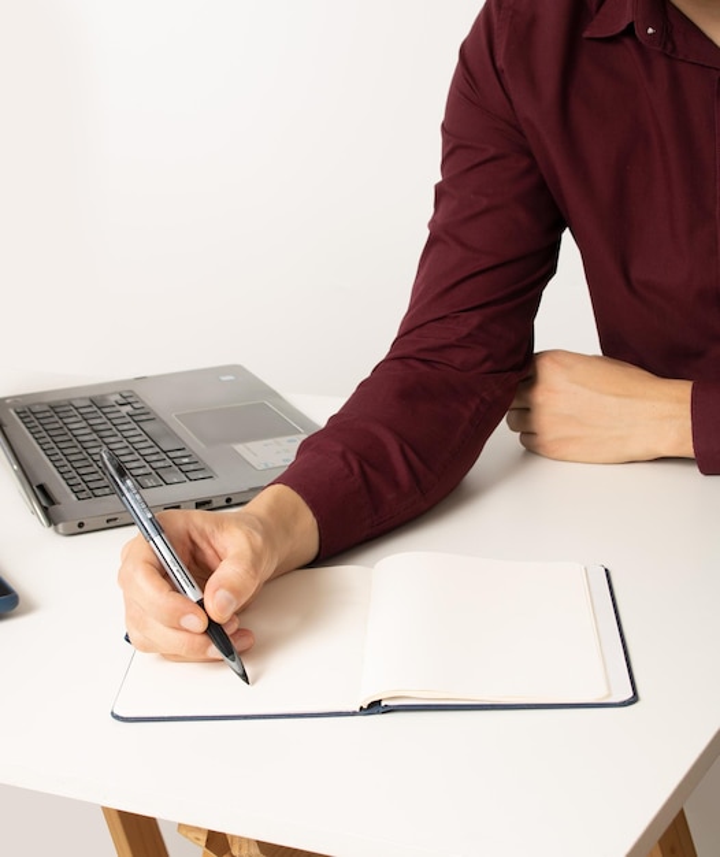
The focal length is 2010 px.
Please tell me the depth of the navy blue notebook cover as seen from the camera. 3.3 ft.
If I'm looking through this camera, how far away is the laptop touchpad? 4.5 ft.
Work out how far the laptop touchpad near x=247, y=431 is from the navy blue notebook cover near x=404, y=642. 1.2 ft.
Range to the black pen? 3.4 ft.
